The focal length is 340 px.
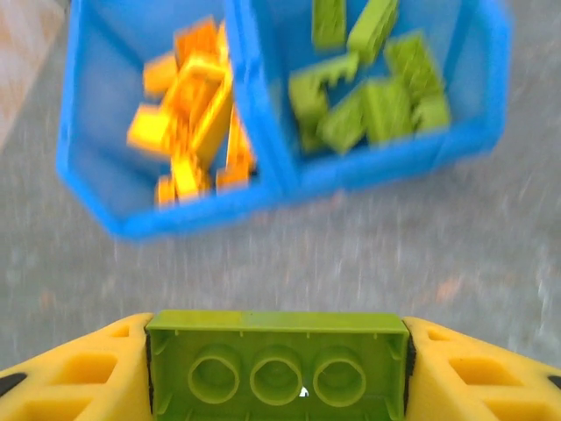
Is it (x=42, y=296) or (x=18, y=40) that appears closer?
(x=42, y=296)

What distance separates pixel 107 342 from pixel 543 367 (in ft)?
0.296

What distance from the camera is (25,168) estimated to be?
0.421 m

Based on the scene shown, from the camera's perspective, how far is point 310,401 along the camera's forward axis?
80 mm

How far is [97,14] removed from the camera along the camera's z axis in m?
0.323

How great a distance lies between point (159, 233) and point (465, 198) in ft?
0.842

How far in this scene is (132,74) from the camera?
0.357 metres

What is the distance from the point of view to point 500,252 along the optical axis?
0.828ft

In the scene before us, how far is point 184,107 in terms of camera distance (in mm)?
325

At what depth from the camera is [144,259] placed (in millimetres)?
333

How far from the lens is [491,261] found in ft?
0.827

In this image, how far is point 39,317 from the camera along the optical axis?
1.132ft

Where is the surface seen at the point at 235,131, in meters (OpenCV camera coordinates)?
(-0.046, -0.072, 0.322)

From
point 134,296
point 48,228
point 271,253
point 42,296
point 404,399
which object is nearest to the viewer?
point 404,399

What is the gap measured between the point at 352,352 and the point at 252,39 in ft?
0.712

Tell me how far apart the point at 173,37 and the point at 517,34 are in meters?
0.339

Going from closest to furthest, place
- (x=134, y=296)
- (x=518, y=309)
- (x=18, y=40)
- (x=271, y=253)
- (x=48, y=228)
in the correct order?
(x=518, y=309), (x=271, y=253), (x=134, y=296), (x=48, y=228), (x=18, y=40)

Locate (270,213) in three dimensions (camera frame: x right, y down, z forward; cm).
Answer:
(-1.2, 0.5, 31.3)

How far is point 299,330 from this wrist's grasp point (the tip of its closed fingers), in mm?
19

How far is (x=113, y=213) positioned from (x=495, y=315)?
299 millimetres

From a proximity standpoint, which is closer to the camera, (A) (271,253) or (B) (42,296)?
(A) (271,253)

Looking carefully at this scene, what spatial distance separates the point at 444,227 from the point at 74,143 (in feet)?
0.956

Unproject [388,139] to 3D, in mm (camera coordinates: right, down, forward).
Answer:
(82, -53, 269)

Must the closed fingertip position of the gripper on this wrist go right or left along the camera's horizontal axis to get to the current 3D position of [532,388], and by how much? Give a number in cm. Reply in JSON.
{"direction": "right", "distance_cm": 4.3}

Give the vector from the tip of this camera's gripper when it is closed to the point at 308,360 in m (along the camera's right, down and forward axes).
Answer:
(0.005, 0.000, -0.014)

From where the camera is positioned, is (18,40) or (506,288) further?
(18,40)

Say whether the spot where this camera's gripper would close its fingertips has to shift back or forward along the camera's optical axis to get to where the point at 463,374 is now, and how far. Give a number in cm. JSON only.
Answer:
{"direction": "back", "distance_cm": 2.5}
